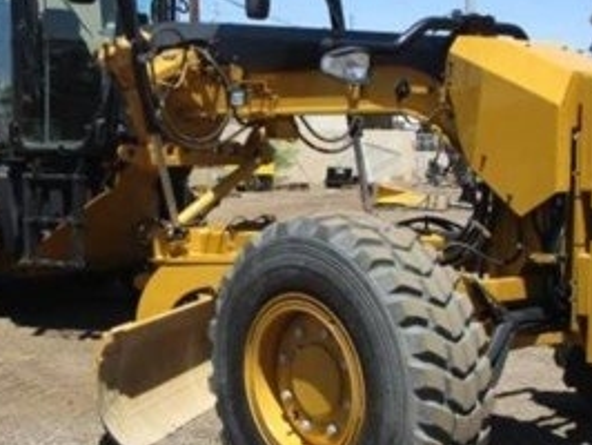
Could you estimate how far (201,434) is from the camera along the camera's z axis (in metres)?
6.04

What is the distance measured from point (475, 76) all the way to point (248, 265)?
4.32 feet

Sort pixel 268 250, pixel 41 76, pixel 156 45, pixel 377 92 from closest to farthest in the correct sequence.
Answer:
pixel 268 250, pixel 377 92, pixel 156 45, pixel 41 76

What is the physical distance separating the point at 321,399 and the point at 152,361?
4.58 feet

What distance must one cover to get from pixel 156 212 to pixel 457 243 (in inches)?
138

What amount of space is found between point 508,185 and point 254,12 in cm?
315

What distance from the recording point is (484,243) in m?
5.47

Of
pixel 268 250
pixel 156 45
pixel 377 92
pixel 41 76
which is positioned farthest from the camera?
pixel 41 76

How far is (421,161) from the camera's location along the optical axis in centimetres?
3229

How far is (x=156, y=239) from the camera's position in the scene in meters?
7.50

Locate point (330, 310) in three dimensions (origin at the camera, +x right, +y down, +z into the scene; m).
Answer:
(0.13, 0.34, 4.52)

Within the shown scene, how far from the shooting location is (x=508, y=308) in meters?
5.13

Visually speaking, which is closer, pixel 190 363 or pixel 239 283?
pixel 239 283

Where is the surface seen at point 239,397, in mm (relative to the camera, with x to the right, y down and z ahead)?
(-241, 737, 4924)

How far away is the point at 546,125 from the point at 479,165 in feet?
1.57

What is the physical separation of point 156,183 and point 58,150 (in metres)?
0.74

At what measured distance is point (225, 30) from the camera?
6493 millimetres

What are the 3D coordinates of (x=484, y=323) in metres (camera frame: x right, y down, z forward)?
(0.81, 0.43, 5.05)

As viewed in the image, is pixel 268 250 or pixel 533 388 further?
pixel 533 388

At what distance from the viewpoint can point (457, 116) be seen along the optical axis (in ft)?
17.5

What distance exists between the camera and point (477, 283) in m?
4.92

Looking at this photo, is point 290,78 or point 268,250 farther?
point 290,78

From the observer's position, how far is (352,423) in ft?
14.6
